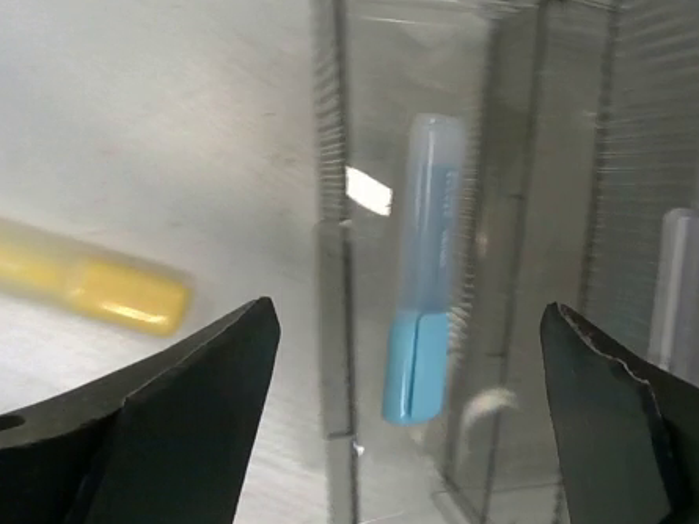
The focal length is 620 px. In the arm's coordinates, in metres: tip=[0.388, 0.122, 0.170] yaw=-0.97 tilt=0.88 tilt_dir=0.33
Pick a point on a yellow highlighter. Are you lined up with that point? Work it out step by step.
Yellow highlighter: at (13, 258)
Going straight down, the gripper lands at: (324, 266)
Error right in the image ≈ -0.129 m
Error up in the image ≈ 0.005 m
Image right, in the arm's axes = (cos(yaw), sin(yaw)) = (cos(-0.97), sin(-0.97)) = (0.565, -0.825)
Image up, in the arm's axes = (-sin(yaw), cos(yaw)) = (0.825, 0.565)
Move = error right × image right + error up × image up = -0.129 × (0.565, -0.825) + 0.005 × (0.825, 0.565) = (-0.069, 0.109) m
Goal = tip + move = (0.388, 0.122) + (-0.069, 0.109) = (0.319, 0.231) m
Distance to move = √((-0.069)² + 0.109²) = 0.129 m
Lined up (within 0.02 m)? 0.129 ≥ 0.02, so no
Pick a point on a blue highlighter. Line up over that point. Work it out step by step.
Blue highlighter: at (418, 336)
Going straight down, the gripper lands at: (324, 266)
Error right in the image ≈ 0.028 m
Error up in the image ≈ -0.024 m
Image right, in the arm's axes = (cos(yaw), sin(yaw)) = (cos(-0.97), sin(-0.97)) = (0.565, -0.825)
Image up, in the arm's axes = (-sin(yaw), cos(yaw)) = (0.825, 0.565)
Move = error right × image right + error up × image up = 0.028 × (0.565, -0.825) + (-0.024) × (0.825, 0.565) = (-0.004, -0.037) m
Goal = tip + move = (0.388, 0.122) + (-0.004, -0.037) = (0.384, 0.085) m
Distance to move = √((-0.004)² + (-0.037)²) = 0.037 m
Lined up to begin with (within 0.02 m)? 0.037 ≥ 0.02, so no
